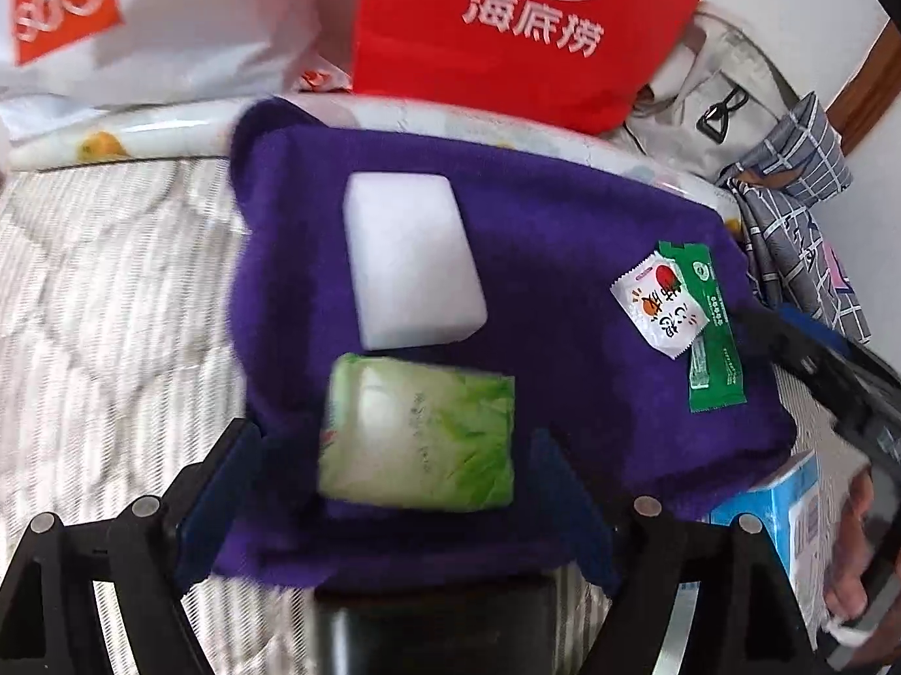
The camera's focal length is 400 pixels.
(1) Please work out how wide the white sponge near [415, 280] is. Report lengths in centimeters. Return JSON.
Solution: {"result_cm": 5.4}
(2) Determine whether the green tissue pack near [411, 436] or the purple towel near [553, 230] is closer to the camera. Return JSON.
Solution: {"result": "green tissue pack"}
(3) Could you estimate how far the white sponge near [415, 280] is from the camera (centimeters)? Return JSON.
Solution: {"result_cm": 16.4}
